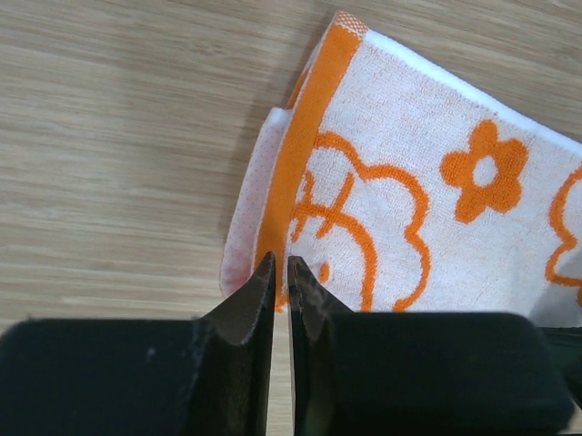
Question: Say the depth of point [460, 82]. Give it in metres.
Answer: 0.169m

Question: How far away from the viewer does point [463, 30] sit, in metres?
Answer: 0.165m

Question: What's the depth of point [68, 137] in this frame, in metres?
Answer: 0.158m

